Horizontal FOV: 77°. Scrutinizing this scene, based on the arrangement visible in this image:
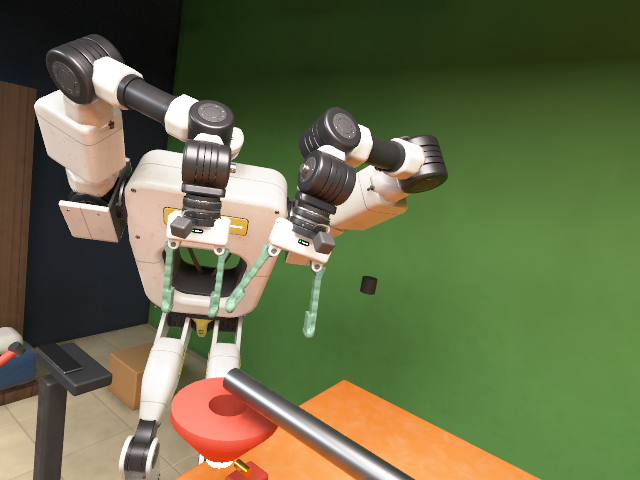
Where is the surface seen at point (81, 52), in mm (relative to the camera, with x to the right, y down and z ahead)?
(-420, -330, 711)

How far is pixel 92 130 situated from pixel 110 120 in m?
0.044

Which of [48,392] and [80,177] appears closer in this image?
[80,177]

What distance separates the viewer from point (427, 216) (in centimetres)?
183.9

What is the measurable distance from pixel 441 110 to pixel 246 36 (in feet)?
4.503

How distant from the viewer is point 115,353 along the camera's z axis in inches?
87.81

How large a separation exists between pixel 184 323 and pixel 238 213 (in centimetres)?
57.1

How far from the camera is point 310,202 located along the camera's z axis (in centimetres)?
64.2

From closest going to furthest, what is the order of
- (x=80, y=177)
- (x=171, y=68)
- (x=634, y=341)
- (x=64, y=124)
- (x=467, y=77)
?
(x=64, y=124)
(x=80, y=177)
(x=634, y=341)
(x=467, y=77)
(x=171, y=68)

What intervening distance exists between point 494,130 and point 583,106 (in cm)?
31.0

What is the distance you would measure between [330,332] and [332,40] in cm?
154.1

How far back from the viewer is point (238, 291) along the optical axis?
2.129 feet

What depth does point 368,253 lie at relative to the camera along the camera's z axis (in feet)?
6.633

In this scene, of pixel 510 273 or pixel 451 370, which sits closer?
pixel 510 273

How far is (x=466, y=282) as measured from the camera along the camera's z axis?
1.747 metres

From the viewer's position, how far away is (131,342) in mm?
2838

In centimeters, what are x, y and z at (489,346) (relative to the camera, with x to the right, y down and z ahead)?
(71.5, 44.9, 170.0)

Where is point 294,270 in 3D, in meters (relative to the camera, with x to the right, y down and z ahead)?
(-0.146, 0.174, 2.303)

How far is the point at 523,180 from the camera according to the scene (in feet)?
5.269

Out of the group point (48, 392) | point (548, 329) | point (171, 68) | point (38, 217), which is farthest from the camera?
point (171, 68)

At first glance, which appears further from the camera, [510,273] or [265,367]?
[265,367]

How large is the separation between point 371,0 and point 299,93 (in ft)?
1.897

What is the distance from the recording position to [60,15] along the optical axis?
2262 mm
